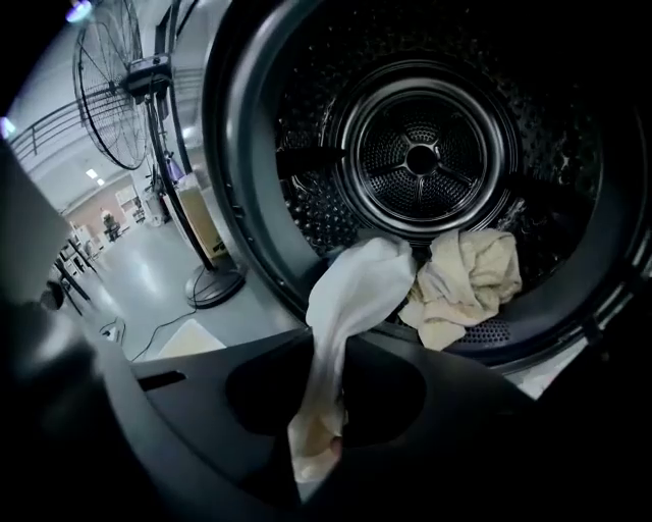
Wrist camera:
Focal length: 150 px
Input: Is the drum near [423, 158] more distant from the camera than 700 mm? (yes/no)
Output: No
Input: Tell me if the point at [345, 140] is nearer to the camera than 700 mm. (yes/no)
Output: Yes
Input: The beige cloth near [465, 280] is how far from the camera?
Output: Relative to the camera, the beige cloth near [465, 280] sits at a depth of 147 mm.
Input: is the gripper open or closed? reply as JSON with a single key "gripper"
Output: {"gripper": "closed"}
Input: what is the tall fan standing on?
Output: The fan is standing on the grey floor on a round dark base.
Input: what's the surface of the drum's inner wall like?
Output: It's shiny dark metal covered in small holes and bumps.
